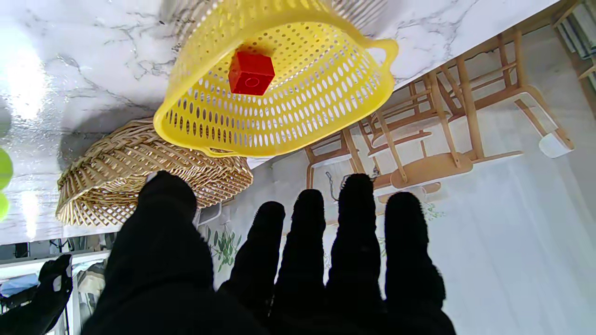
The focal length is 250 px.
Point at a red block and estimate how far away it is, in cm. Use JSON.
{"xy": [251, 73], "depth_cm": 21.4}
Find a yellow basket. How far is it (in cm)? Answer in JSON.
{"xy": [332, 85], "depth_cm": 25.3}
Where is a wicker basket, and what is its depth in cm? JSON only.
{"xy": [102, 180], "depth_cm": 25.0}
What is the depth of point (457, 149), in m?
0.585
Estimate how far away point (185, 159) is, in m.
0.266
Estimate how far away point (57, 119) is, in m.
0.251
